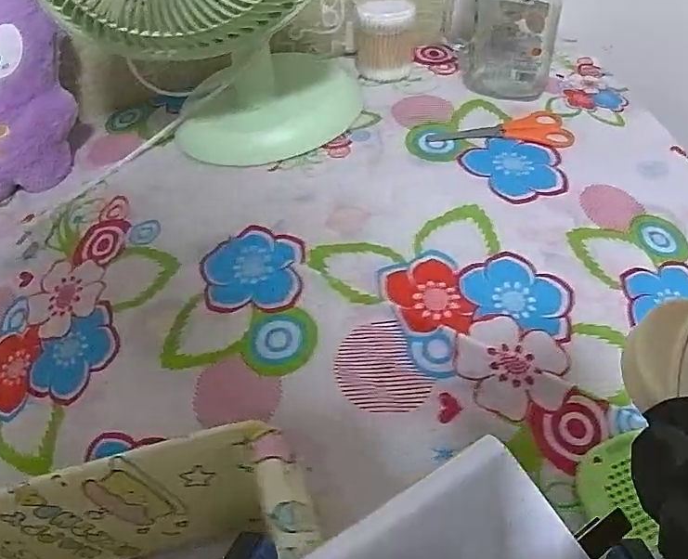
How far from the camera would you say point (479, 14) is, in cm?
Somewhere near 45.6 centimetres.
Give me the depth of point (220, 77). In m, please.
Point (220, 77) sits about 0.514 metres away.
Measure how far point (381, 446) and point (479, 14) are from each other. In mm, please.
They're about 376 millimetres apart.
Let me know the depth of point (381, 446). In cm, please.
That's 29.0 centimetres.
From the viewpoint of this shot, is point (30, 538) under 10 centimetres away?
No.
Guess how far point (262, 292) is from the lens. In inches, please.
It's roughly 14.6 inches from the lens.
